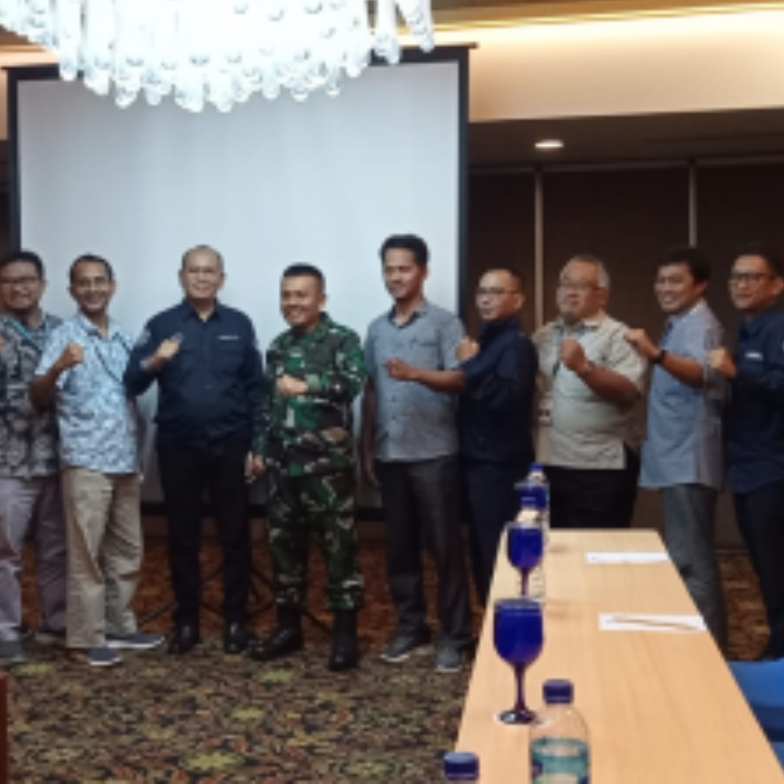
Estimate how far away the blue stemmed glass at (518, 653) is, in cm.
185.0
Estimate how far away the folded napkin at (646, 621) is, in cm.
241.4
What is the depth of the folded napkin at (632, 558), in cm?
310.9
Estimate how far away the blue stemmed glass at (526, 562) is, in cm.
248.4
